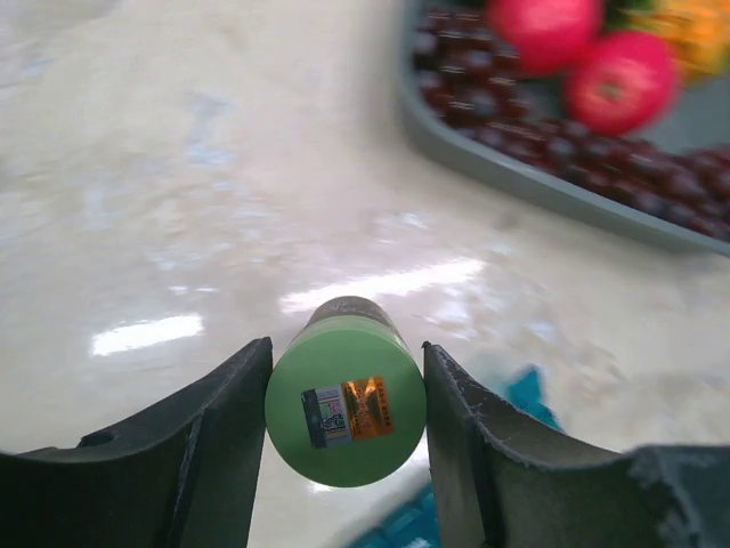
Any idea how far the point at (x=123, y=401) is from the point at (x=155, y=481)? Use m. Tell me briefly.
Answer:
About 0.279 meters.
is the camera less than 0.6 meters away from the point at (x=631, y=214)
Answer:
yep
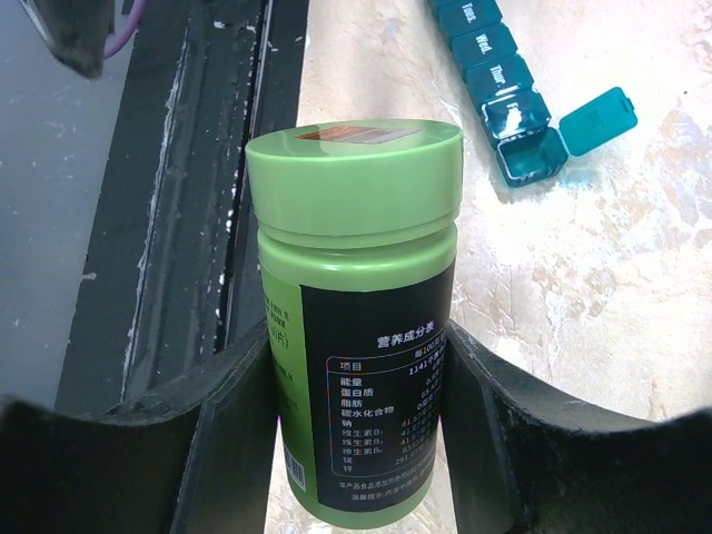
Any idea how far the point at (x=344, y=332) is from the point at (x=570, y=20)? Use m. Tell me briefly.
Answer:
About 0.338 meters.
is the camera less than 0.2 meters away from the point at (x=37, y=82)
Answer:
nope
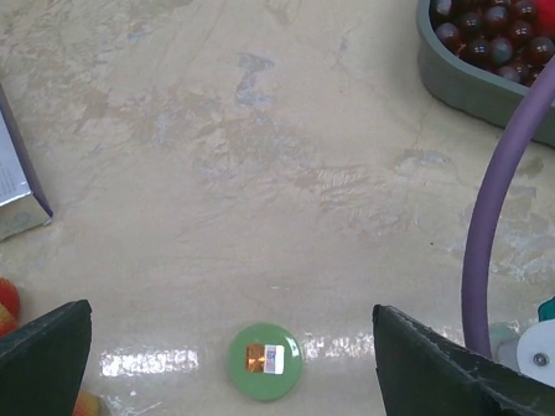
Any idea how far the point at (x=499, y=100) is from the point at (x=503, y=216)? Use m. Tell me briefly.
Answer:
About 0.086 meters.
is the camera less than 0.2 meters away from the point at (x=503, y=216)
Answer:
nope
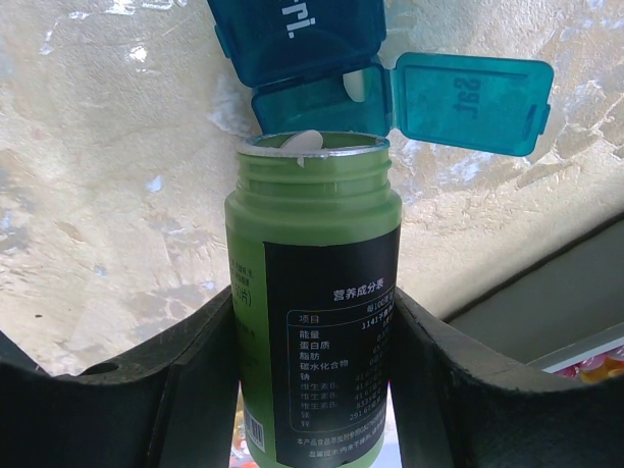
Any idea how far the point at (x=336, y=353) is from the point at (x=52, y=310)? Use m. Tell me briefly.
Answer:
About 0.193 meters.
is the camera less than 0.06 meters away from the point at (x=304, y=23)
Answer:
nope
